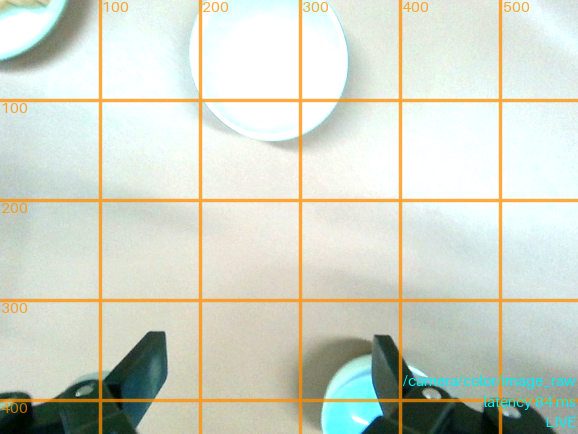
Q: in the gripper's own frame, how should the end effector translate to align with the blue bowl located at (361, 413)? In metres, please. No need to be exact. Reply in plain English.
Approximately 0.09 m to the right and 0.19 m down.

